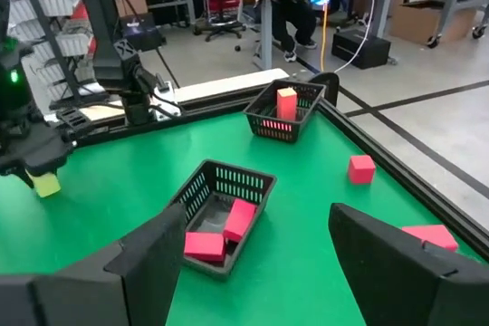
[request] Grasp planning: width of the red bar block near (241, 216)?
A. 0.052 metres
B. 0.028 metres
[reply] B
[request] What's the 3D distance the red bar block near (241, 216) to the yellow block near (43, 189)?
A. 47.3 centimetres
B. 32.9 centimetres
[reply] B
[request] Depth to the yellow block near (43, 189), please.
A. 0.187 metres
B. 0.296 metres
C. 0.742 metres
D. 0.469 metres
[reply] D
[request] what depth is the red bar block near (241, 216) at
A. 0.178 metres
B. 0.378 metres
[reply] B
